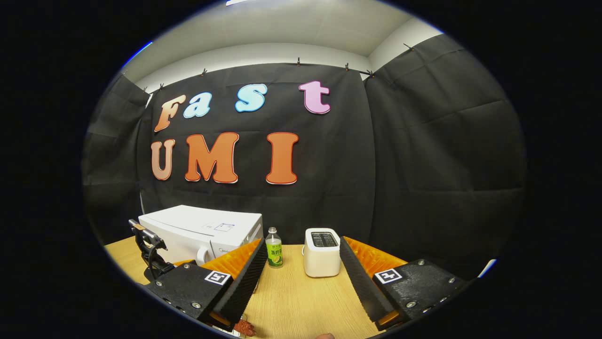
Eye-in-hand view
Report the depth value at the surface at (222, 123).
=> Approximately 76.7 cm.
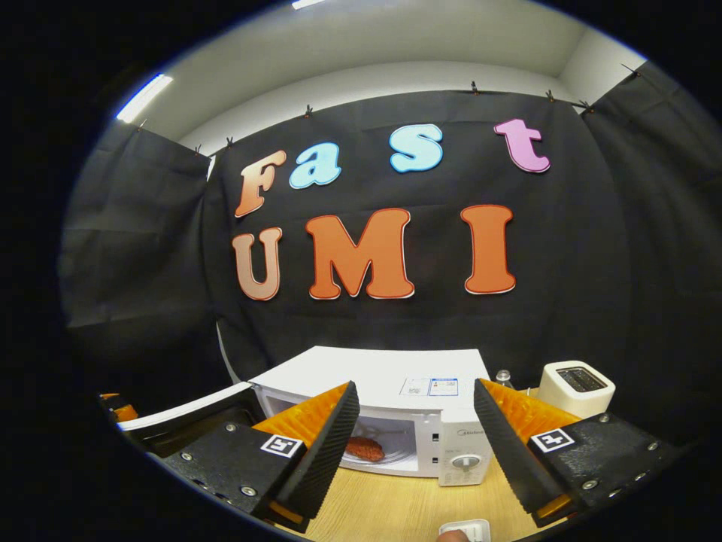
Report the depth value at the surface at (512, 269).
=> Approximately 63.3 cm.
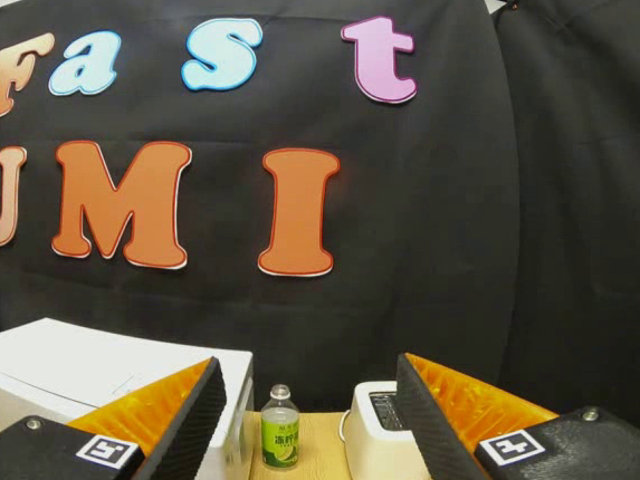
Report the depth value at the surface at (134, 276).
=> Approximately 75.0 cm.
